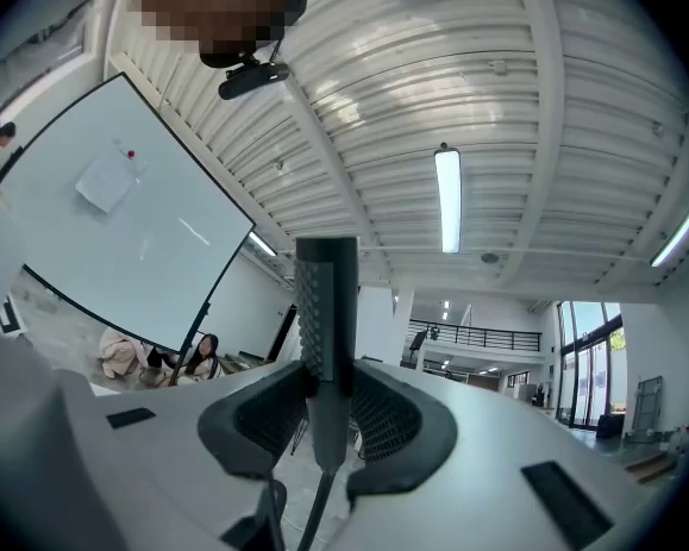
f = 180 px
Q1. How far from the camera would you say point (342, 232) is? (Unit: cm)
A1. 285.1 cm

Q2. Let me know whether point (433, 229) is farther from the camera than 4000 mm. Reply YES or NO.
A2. NO

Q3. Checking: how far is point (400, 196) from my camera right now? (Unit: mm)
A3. 1941 mm

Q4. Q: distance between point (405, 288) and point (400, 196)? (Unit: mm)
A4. 1682 mm

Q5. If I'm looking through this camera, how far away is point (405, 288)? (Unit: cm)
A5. 311.3 cm

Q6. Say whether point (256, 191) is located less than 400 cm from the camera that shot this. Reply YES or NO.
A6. YES

